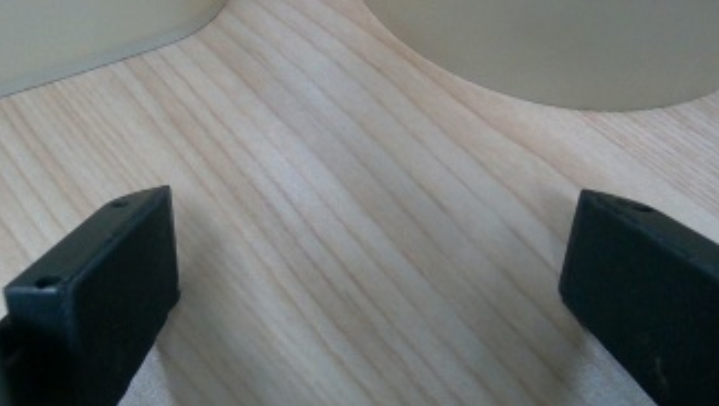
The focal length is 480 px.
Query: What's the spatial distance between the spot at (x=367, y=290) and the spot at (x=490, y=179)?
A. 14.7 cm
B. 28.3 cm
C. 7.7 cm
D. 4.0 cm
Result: D
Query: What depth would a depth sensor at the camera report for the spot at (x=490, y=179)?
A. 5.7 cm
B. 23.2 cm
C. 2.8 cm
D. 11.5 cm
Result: D
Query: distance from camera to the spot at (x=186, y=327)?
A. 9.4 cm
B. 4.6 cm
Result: A
